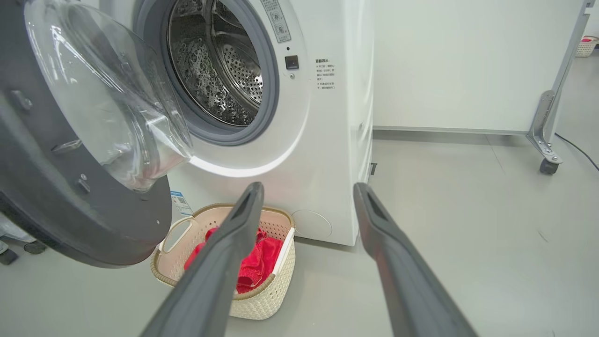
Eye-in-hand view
Depth reading at the point at (163, 194)?
(A) 59.7 cm
(B) 35.5 cm
(C) 100.3 cm
Answer: (B)
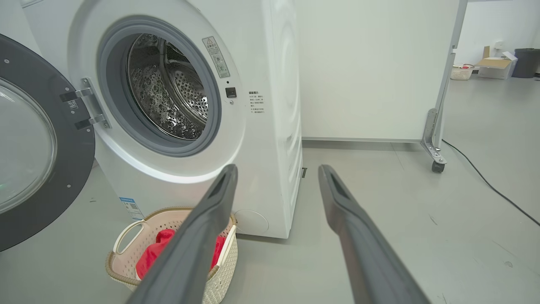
Depth reading at the point at (289, 266)?
(A) 12.4 cm
(B) 120.3 cm
(C) 56.4 cm
(D) 26.4 cm
Answer: (C)
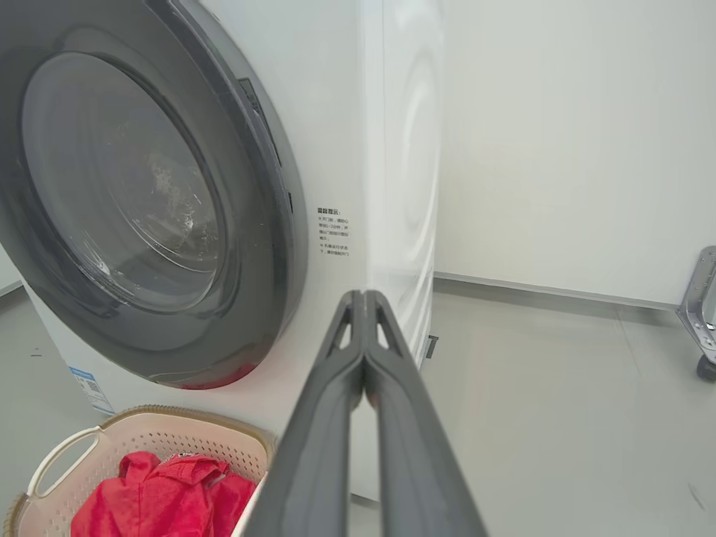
Depth reading at the point at (709, 63)?
(A) 30.1 cm
(B) 63.6 cm
Answer: (B)
